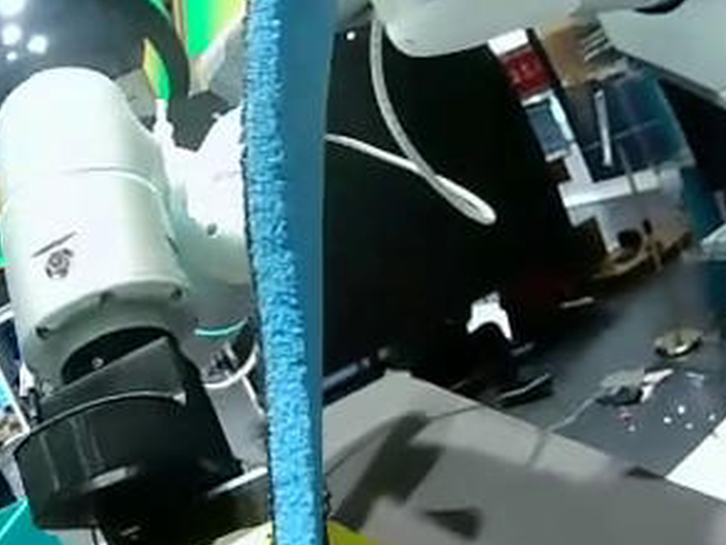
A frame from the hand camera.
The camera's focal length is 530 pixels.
The spot at (372, 414) and the spot at (40, 179): which is further from the camera? Reply in plain English.
The spot at (372, 414) lies farther out.
The spot at (600, 395) and the spot at (558, 16): which is further from the camera? Reply in plain English.
The spot at (600, 395) lies farther out.
The spot at (553, 13) and the spot at (360, 263): which is further from the camera? Reply in plain English.
The spot at (360, 263) lies farther out.
If I'm looking through this camera, how far away is the spot at (73, 229) (cm)? Reply in plain English.
It's about 21.4 cm away.
